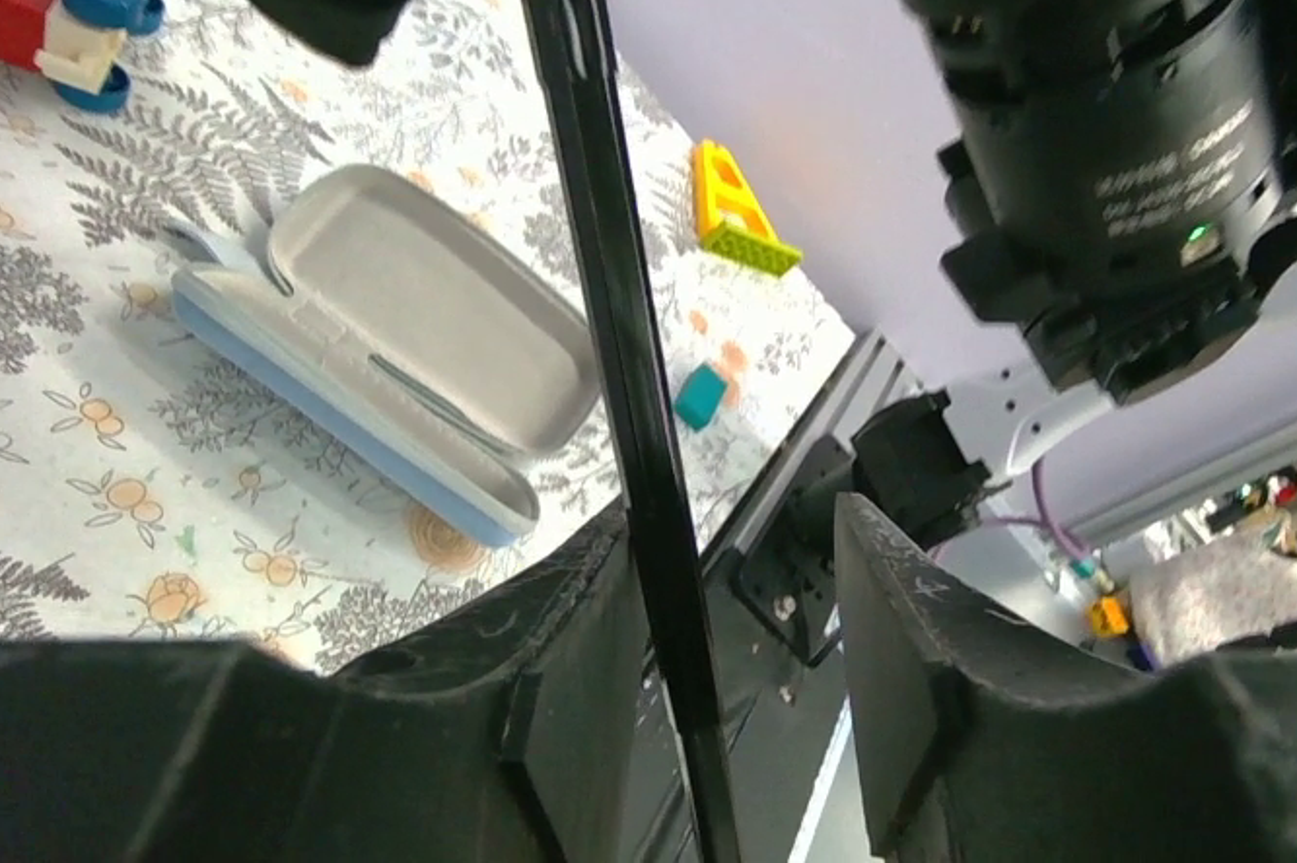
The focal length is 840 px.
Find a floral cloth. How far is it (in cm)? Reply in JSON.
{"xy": [152, 508], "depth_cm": 31.5}
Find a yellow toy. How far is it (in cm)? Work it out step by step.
Location: (736, 232)
Edge pixels: (693, 167), (768, 273)
Size in the image = √((768 - 693)² + (273 - 167)²) = 130 px
Actual size ≈ 11.8 cm
Distance = focal length · actual size / size in the image = 840 · 11.8 / 130 = 76.2 cm
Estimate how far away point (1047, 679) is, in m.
0.068
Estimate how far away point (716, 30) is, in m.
0.761
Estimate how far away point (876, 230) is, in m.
0.799
